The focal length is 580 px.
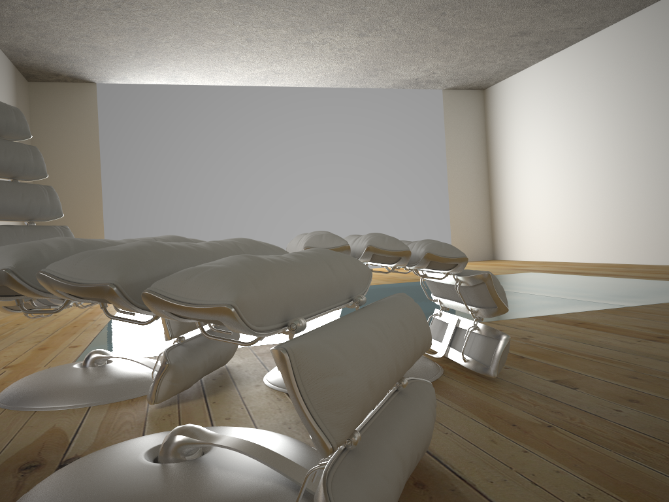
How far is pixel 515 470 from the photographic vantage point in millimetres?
990

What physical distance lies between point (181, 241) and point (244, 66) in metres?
5.87

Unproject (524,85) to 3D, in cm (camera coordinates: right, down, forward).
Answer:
(244, -189, 741)

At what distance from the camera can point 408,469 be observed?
2.71ft

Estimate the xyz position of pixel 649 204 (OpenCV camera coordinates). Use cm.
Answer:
(304, -28, 559)

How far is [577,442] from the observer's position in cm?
110

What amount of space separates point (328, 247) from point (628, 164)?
208 inches

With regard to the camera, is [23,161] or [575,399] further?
[23,161]

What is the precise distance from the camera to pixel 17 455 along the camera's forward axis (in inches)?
47.5

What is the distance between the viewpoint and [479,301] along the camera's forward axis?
1.63m

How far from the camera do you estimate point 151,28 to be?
17.5 ft

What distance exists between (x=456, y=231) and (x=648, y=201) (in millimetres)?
2911

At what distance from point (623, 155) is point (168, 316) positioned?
6.11m

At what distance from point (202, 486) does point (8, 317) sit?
151 inches

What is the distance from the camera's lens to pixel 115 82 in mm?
6959

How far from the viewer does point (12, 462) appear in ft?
3.83

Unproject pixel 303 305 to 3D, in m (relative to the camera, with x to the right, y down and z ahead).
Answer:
(-0.04, 0.10, 0.82)

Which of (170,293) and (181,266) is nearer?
(170,293)

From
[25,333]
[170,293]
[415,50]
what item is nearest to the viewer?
[170,293]

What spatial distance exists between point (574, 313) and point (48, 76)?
244 inches

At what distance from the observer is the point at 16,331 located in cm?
327

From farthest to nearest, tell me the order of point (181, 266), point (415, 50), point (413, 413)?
1. point (415, 50)
2. point (413, 413)
3. point (181, 266)

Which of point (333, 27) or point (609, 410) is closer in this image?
point (609, 410)
